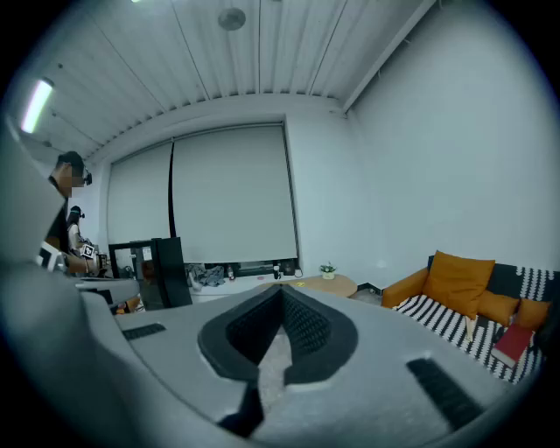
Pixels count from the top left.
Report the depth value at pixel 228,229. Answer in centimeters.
167.1 cm
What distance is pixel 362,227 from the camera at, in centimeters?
166.6 cm
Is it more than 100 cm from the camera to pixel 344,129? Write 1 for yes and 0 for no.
1
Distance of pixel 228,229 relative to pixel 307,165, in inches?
51.9 in
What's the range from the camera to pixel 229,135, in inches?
67.6 in
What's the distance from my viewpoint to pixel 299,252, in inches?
65.0 in
